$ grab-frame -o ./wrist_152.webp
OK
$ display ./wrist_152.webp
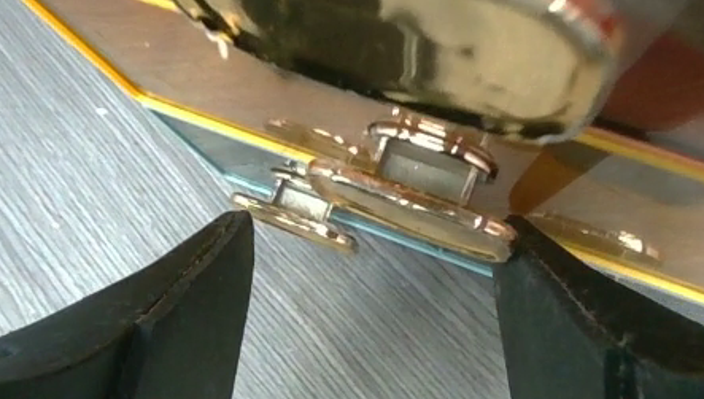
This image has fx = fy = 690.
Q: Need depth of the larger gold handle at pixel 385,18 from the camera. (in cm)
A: About 5.1 cm
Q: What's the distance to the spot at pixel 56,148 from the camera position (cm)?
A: About 26.3 cm
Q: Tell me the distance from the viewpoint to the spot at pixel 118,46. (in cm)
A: About 12.9 cm
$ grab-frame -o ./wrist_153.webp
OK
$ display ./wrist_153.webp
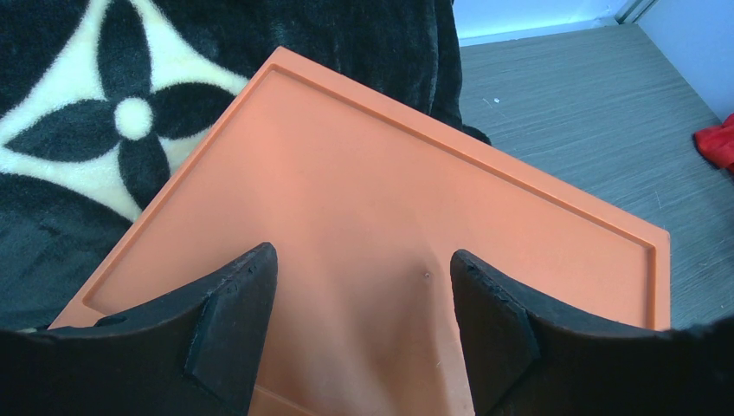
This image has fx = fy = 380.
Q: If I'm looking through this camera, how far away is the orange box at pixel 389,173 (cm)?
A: About 18.1 cm
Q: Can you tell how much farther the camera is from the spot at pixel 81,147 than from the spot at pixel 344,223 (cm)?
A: About 3.4 cm
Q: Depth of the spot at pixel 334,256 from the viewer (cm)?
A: About 15.9 cm
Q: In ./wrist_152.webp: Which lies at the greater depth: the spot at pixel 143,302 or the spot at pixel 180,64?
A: The spot at pixel 180,64
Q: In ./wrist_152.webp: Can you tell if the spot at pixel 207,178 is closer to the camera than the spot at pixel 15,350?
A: Nope
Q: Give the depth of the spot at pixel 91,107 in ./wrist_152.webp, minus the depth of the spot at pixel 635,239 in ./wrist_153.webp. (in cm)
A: 7.7 cm
